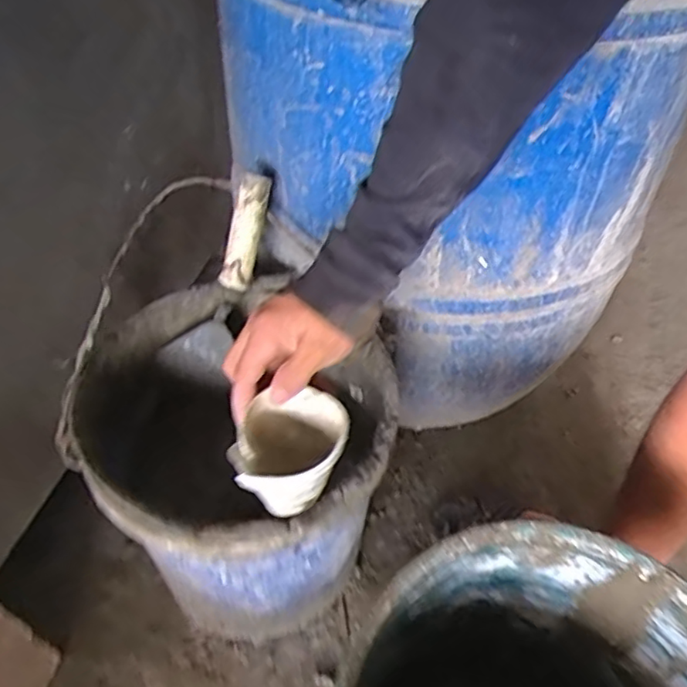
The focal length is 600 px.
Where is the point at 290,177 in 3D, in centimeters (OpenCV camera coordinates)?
(-5.6, -17.6, 64.1)

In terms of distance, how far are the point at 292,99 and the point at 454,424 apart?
0.551 meters

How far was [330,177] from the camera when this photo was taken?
609mm

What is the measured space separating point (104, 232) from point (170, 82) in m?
0.232

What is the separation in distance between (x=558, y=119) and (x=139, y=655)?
72.9cm

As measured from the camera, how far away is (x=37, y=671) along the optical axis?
64.6cm

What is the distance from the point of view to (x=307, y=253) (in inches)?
26.29

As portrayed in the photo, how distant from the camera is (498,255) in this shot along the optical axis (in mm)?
627

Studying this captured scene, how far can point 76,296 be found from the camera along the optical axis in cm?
70.2

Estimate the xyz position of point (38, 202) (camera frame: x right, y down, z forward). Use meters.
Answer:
(-0.325, -0.150, 0.644)

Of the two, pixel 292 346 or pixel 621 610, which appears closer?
pixel 292 346

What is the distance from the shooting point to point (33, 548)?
779 millimetres

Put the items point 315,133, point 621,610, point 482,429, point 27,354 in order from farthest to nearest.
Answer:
point 482,429
point 27,354
point 315,133
point 621,610

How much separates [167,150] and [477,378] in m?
0.552

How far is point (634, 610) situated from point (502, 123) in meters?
0.400

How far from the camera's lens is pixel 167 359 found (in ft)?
2.229

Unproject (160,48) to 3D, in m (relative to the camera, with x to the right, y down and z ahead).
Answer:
(-0.224, -0.361, 0.738)

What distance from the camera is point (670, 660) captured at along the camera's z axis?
48.8 cm

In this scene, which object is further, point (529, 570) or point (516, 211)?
point (516, 211)

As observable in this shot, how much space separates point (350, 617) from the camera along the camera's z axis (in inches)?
29.06

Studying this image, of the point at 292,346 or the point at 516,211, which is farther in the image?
the point at 516,211

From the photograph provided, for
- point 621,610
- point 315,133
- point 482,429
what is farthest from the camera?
point 482,429

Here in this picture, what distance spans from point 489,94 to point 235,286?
1.208 ft
